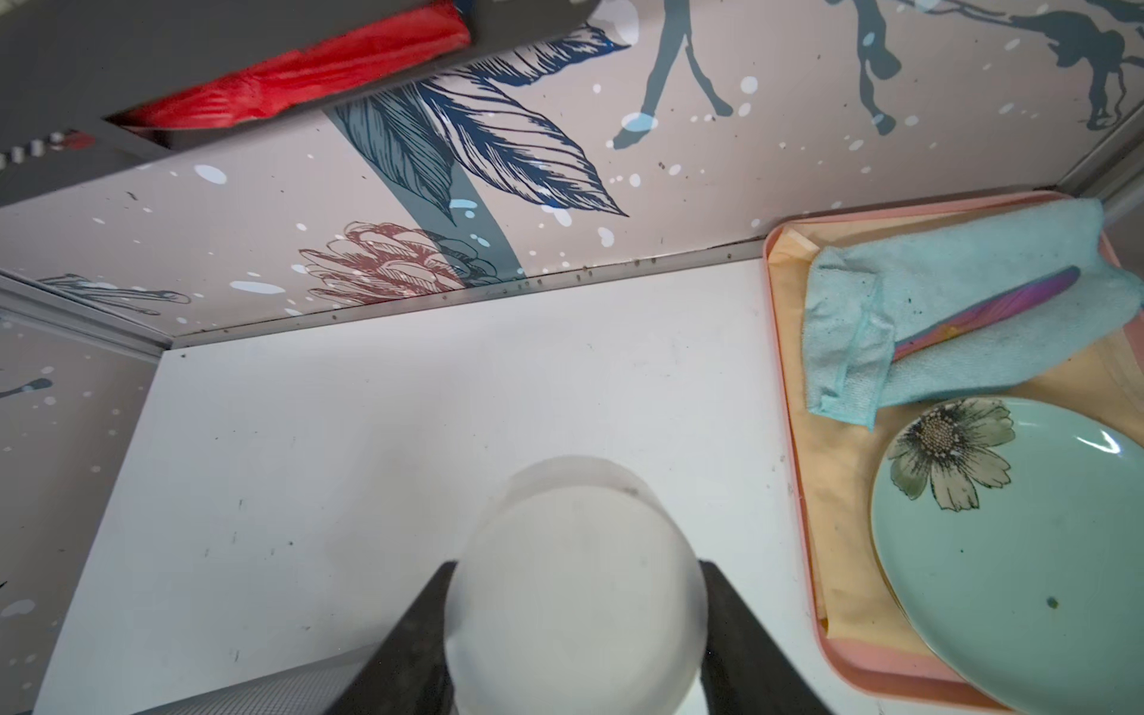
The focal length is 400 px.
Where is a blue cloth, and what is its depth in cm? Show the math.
Position in the image: (883, 289)
Endpoints: (951, 226), (985, 392)
Apparent size = sqrt((985 - 951)^2 + (392 - 226)^2) = 169 px
True size ≈ 14.1 cm
Depth = focal length * true size / apparent size = 400 * 14.1 / 169 = 33.4 cm
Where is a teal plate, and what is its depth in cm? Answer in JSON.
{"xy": [1007, 502], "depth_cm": 29.9}
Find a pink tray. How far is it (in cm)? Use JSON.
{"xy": [883, 671], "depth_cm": 29.2}
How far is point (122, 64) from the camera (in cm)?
12.6
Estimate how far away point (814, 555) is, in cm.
32.0
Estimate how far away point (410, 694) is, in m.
0.07
